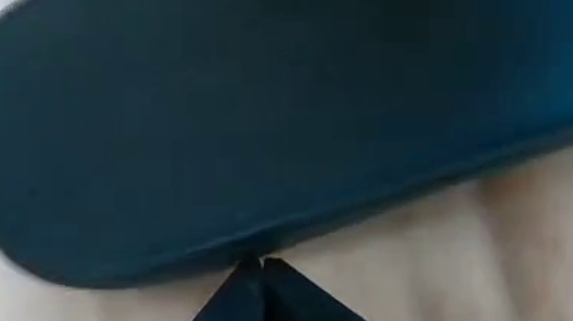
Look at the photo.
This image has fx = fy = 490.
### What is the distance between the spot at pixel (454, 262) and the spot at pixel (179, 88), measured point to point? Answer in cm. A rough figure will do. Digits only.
8

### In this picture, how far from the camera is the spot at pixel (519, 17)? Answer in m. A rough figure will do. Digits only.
0.12

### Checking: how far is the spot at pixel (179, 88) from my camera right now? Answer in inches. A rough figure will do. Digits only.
5

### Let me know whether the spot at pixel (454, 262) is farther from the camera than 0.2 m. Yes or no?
no

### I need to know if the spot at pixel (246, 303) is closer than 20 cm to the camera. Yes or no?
yes

